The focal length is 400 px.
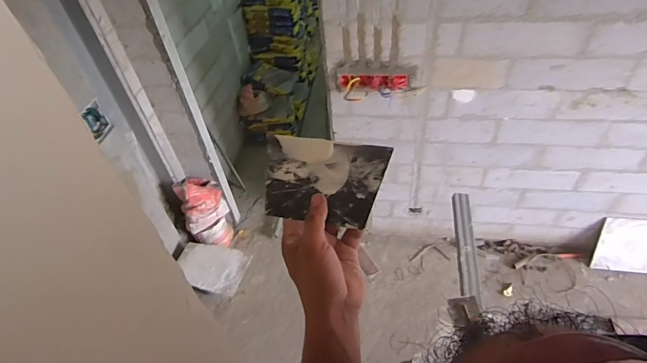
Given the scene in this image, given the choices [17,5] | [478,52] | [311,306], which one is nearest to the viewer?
[311,306]

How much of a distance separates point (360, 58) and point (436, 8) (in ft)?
1.612

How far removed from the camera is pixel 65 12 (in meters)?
2.246

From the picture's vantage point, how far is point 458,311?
1.694m

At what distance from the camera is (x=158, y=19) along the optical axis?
7.810 ft

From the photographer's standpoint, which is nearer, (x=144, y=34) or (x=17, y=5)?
(x=17, y=5)

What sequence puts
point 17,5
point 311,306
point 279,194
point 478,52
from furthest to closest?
point 478,52, point 17,5, point 279,194, point 311,306

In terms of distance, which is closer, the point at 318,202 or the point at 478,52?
the point at 318,202

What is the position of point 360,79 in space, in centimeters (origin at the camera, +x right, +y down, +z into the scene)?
(22.6, -63.0, 244.8)

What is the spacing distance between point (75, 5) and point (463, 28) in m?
2.152

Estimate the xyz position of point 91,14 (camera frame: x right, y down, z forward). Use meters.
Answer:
(-1.340, -0.968, 2.302)

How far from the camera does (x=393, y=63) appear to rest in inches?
92.19

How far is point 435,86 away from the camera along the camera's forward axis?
95.36 inches

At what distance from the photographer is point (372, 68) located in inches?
93.83

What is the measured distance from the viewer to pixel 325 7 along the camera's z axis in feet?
7.045

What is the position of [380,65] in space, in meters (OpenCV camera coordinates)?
(0.338, -0.687, 2.364)

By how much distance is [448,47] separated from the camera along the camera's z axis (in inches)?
86.94

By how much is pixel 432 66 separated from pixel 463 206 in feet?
2.721

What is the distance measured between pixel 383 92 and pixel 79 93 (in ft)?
5.681

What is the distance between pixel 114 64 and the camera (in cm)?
252.4

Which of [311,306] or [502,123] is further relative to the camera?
[502,123]

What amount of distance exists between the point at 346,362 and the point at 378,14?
2058 mm
